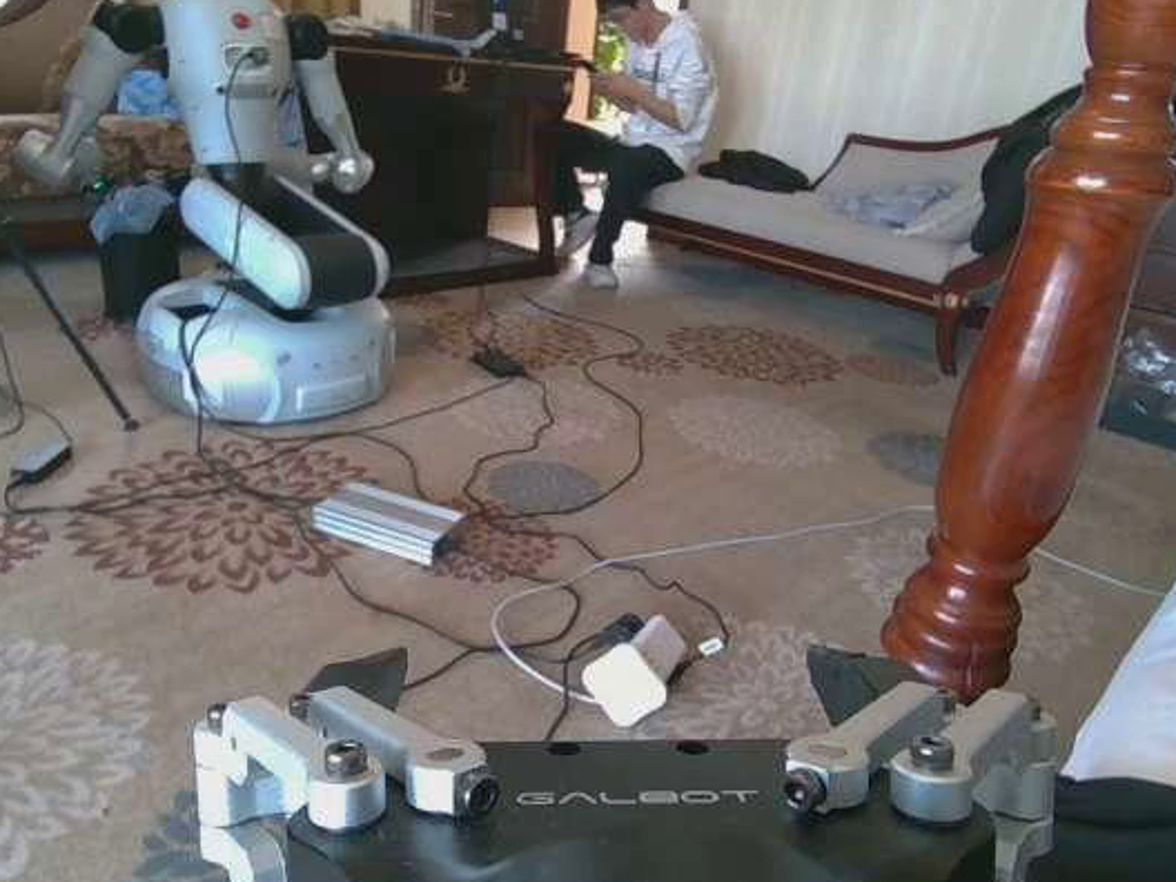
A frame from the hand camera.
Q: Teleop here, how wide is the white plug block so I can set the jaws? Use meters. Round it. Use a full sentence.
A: Width-wise, the white plug block comes in at 0.1 m.
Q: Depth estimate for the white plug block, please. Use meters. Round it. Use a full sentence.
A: The white plug block appears at a camera distance of 1.2 m.
